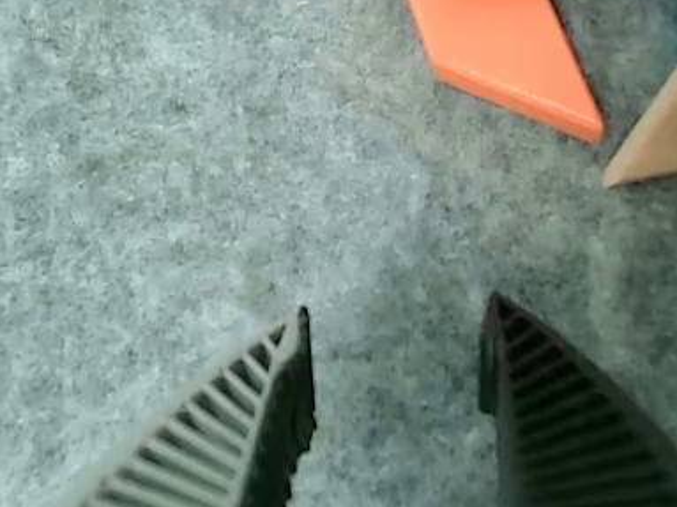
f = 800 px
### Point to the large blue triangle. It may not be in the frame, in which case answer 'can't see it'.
can't see it

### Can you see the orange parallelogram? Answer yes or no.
yes

